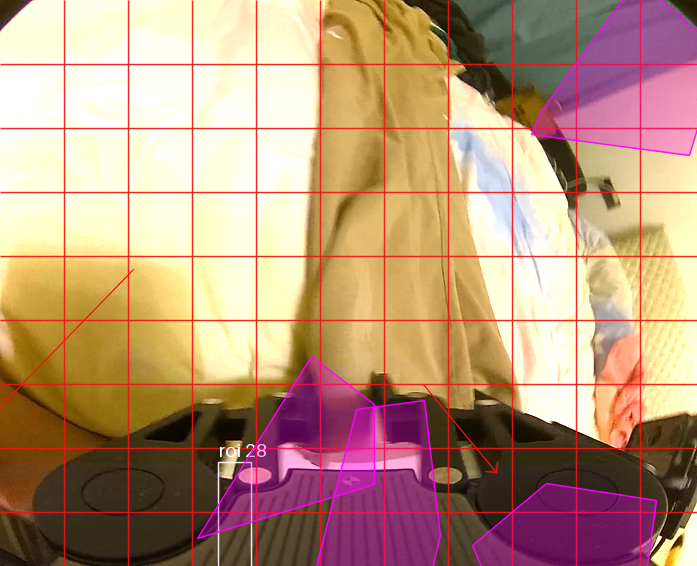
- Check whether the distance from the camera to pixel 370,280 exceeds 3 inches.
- Yes
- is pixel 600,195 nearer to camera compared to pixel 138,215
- No
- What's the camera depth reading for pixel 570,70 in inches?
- 43.6 inches
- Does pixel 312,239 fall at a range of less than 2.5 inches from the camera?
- No
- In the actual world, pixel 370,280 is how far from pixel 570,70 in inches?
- 78.1 inches
